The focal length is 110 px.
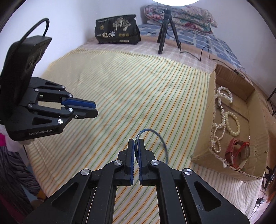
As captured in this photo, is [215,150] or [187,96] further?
[187,96]

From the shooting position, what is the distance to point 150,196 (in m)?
0.120

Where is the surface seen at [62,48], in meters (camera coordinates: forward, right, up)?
(0.388, -0.396, 0.359)

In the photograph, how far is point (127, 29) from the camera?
353mm

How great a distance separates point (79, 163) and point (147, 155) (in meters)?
0.133

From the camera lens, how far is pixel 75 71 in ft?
0.995

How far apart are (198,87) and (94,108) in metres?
0.242

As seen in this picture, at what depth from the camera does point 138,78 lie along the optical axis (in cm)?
25.4

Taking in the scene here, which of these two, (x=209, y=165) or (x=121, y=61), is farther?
(x=121, y=61)

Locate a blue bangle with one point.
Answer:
(156, 136)

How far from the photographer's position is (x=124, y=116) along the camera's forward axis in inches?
7.74

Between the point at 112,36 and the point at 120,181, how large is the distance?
0.540 meters

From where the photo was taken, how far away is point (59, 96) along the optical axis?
0.132 meters

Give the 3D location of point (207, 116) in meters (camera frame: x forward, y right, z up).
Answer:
(0.149, 0.120, -0.004)

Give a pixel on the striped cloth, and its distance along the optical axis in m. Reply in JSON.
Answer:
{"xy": [138, 90], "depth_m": 0.230}

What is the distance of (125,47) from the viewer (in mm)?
379

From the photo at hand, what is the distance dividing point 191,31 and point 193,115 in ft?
3.399

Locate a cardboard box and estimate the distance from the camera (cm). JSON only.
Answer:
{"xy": [211, 110], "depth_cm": 13.5}

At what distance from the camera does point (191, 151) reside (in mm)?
153

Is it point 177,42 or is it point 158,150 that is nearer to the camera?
point 158,150
